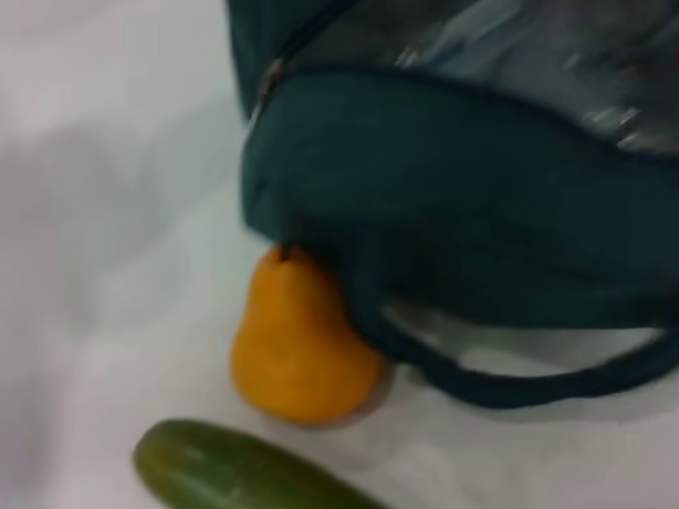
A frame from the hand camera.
> What's the z-distance of pixel (178, 432) from the camera? Reply in plain English.
Approximately 29.0 centimetres.
> Which sits closer to the camera, pixel (361, 458) or pixel (77, 232), in this frame? Reply in plain English.
The closer one is pixel (361, 458).
> Find the distance between pixel (430, 469) and the camera. Reply in plain English.
About 30.6 centimetres from the camera.
